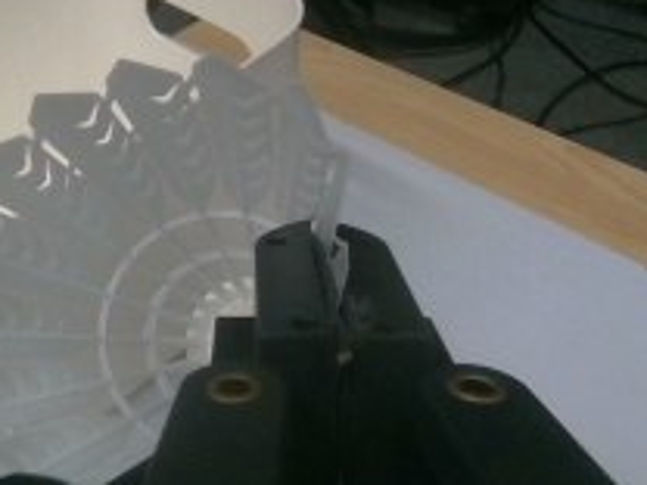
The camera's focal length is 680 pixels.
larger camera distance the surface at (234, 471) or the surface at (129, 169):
The surface at (129, 169)
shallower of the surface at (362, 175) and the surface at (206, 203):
The surface at (206, 203)
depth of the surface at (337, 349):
8.3 centimetres
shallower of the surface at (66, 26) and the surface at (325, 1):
The surface at (66, 26)
